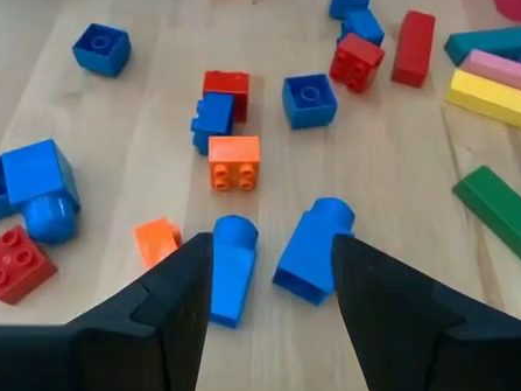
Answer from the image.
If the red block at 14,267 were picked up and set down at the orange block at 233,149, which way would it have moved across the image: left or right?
right
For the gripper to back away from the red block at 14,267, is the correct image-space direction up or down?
up
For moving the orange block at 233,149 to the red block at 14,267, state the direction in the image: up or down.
down
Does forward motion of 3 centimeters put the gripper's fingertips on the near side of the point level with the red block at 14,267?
yes
